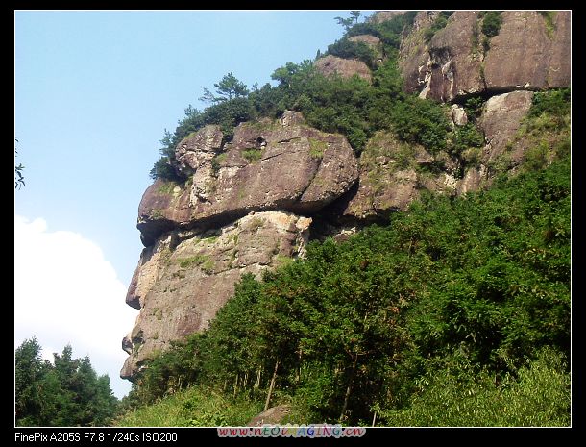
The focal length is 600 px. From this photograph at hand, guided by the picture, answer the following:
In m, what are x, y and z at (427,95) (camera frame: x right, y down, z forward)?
(11.86, -11.31, 52.91)

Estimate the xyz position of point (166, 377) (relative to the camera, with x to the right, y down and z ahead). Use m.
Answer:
(-7.27, 8.84, 34.38)

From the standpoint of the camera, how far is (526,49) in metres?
47.2

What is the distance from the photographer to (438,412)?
13.7 m

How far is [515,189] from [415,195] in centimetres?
1238

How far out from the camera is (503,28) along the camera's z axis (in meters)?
49.2

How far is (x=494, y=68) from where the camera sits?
47812mm

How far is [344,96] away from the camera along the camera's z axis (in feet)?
176

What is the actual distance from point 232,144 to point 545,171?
27886 mm

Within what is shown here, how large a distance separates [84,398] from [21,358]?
9.75 metres

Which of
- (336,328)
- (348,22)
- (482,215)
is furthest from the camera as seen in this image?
(348,22)

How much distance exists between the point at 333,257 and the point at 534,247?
9.86 meters

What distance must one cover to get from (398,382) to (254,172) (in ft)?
109

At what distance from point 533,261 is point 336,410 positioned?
7.13 metres

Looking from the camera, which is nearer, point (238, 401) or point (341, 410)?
point (341, 410)

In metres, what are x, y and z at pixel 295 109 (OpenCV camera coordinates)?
(0.21, -10.11, 52.84)

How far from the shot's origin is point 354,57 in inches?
2537

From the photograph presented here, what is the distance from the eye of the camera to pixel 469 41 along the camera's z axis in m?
49.8

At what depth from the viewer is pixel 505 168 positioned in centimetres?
4181

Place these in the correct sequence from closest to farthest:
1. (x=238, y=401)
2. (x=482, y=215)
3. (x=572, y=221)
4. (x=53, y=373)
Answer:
(x=572, y=221) < (x=238, y=401) < (x=482, y=215) < (x=53, y=373)

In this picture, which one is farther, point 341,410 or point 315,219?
point 315,219

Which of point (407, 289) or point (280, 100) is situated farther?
point (280, 100)

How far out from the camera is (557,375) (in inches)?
519
